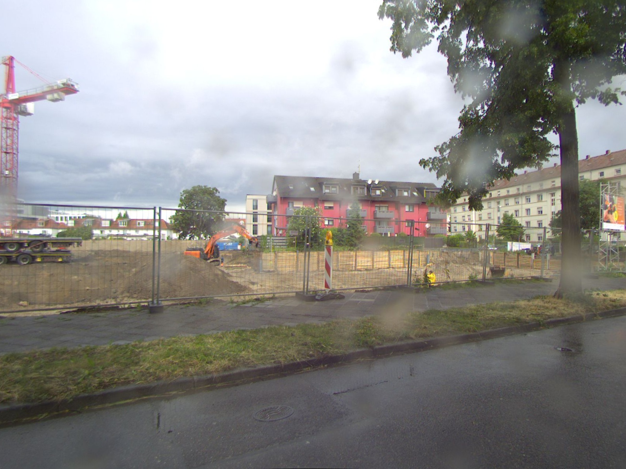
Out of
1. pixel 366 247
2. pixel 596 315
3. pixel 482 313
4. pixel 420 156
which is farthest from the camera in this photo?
pixel 366 247

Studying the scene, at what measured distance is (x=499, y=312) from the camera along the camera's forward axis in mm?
7580

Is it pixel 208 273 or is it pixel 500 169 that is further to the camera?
pixel 208 273

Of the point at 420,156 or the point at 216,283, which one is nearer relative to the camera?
the point at 420,156

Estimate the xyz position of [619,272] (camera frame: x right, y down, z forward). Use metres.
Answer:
(14.01, 1.67, 17.54)

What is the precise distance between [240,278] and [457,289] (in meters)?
25.9

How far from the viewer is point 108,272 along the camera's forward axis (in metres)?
28.0

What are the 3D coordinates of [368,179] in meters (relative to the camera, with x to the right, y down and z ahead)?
(11.08, -10.62, 76.90)

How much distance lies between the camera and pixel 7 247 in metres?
26.7

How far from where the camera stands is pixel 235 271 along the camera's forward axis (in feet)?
144

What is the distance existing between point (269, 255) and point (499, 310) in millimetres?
39979

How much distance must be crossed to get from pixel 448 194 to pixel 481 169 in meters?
0.97

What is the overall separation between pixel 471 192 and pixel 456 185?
1.72ft

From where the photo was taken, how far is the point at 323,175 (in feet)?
247

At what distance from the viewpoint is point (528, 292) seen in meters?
9.92

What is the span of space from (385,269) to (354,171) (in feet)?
111

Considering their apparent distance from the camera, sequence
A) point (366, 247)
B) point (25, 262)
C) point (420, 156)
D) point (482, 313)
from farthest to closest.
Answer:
point (366, 247) → point (25, 262) → point (420, 156) → point (482, 313)

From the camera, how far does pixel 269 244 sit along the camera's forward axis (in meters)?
48.0

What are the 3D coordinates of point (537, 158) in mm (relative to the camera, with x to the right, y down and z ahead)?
(6558, -2127, 11239)

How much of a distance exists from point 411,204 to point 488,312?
68509mm

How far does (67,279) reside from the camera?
2647 cm

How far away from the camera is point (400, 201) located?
73437 millimetres
